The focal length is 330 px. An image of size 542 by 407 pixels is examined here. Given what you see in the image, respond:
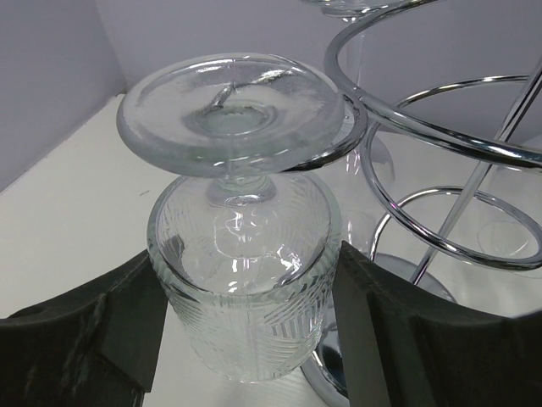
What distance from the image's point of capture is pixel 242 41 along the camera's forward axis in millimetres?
488

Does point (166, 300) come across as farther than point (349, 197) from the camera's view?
No

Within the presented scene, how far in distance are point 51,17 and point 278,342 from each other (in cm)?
53.6

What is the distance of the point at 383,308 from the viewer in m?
0.078

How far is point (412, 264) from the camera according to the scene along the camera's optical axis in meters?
0.312

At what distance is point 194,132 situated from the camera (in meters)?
0.075

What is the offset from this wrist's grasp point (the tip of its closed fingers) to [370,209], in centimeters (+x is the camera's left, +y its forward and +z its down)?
(-11.9, 23.3, -1.7)

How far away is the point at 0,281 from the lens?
12.72 inches

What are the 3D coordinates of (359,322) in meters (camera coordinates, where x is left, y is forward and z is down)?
(-0.026, 0.099, 0.034)

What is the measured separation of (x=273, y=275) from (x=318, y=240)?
0.061ft

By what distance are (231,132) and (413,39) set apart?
0.440 metres

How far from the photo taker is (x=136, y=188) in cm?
41.1

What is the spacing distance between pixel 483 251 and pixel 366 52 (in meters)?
0.292

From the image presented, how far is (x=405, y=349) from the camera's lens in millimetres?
65

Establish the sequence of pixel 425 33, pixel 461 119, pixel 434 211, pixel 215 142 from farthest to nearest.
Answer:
pixel 461 119, pixel 425 33, pixel 434 211, pixel 215 142

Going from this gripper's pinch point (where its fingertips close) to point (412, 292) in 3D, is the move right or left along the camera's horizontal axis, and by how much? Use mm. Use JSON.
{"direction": "right", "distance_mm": 43}

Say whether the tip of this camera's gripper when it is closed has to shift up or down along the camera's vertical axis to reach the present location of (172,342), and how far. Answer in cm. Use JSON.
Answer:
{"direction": "down", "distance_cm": 2.9}

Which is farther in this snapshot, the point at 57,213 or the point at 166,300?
the point at 57,213

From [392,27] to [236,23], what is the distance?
214 millimetres

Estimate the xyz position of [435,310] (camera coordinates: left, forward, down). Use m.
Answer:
(-0.035, 0.071, 0.022)

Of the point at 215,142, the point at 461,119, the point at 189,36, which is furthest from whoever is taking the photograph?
the point at 189,36

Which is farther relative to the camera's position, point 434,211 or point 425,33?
point 425,33

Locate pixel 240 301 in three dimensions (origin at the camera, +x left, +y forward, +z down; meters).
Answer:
(0.009, 0.097, 0.027)

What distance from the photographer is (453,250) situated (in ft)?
0.465

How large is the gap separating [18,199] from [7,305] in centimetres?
15.3

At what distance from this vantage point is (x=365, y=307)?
9.2cm

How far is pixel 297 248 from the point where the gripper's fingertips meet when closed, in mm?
46
